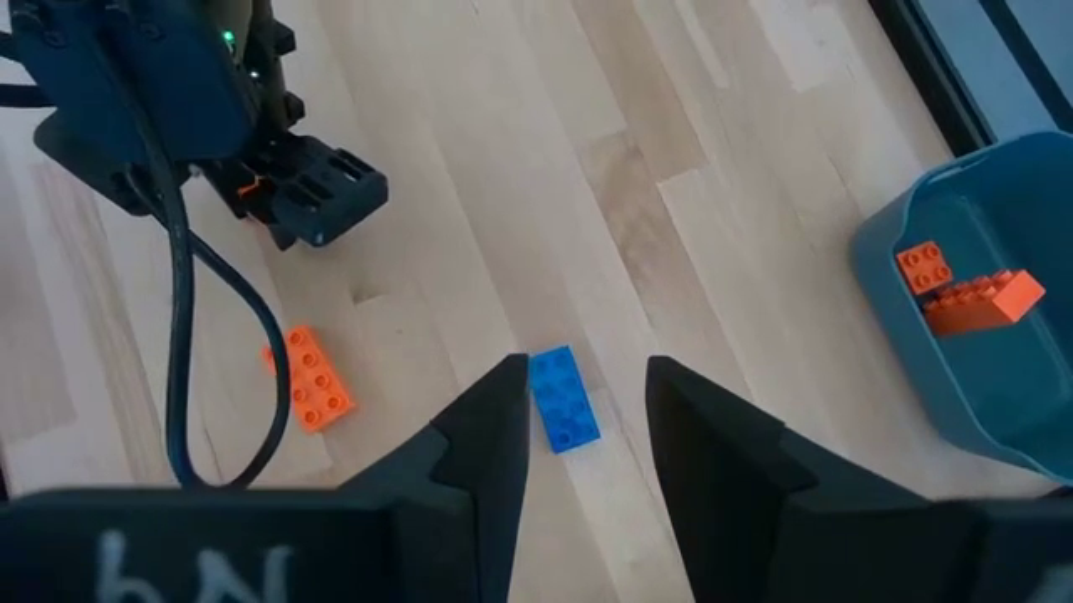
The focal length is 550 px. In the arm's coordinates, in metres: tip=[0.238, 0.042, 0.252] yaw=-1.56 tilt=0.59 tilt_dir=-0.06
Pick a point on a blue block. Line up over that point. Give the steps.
Blue block: pixel (557, 386)
Going straight down, the gripper lands at: (528, 419)
Offset right in the picture ≈ 0.018 m
Offset up in the picture ≈ 0.021 m
Picture right, in the arm's axes = (cos(yaw), sin(yaw)) = (cos(-1.56), sin(-1.56)) = (0.011, -1.000)
Picture up, in the arm's axes = (-sin(yaw), cos(yaw)) = (1.000, 0.011)
Move = offset right × picture right + offset up × picture up = 0.018 × (0.011, -1.000) + 0.021 × (1.000, 0.011) = (0.021, -0.018) m
Target = tip + move = (0.238, 0.042) + (0.021, -0.018) = (0.259, 0.024) m
Length of the move = √(0.021² + (-0.018)²) = 0.028 m
Lined up before moving (within 0.02 m)? 0.028 ≥ 0.02, so no
